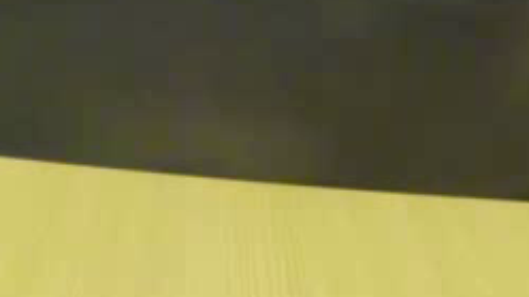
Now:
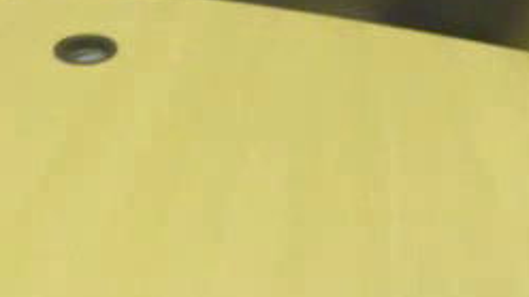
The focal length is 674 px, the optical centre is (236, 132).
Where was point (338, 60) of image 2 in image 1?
[6, 219]
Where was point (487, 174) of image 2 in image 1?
out of view
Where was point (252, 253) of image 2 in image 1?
out of view
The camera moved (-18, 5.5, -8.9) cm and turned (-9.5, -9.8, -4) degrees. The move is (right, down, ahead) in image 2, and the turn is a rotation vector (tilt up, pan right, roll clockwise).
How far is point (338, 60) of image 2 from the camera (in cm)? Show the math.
Match in image 1: (6, 219)
Lens distortion: too large to triangulate
Depth by eye: about 59.8 cm
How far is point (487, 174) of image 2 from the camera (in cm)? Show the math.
Match in image 1: out of view, so can't triangulate
Depth by eye: about 46.6 cm
